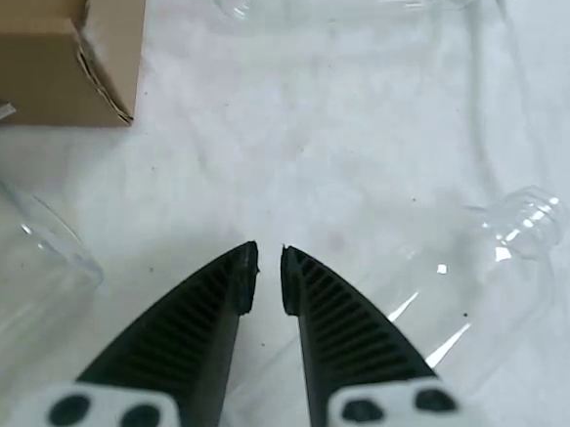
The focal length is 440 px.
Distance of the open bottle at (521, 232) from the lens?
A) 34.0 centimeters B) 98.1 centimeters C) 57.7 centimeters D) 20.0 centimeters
D)
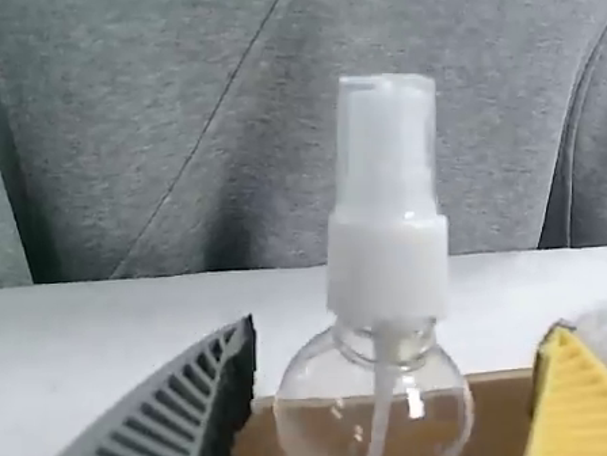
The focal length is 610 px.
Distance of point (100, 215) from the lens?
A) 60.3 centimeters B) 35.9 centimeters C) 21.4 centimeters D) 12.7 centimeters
B)
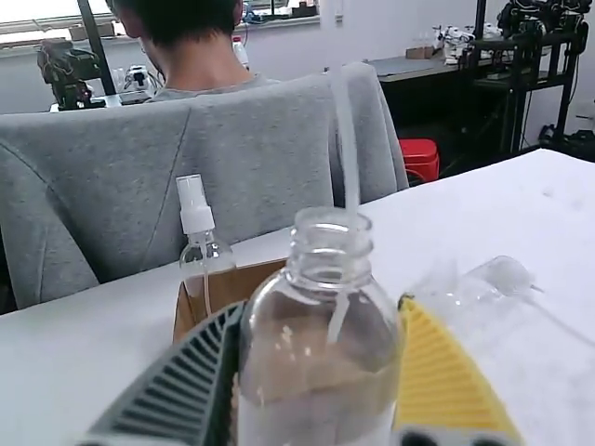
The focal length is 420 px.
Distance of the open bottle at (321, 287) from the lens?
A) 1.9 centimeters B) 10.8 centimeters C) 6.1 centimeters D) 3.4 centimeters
B)
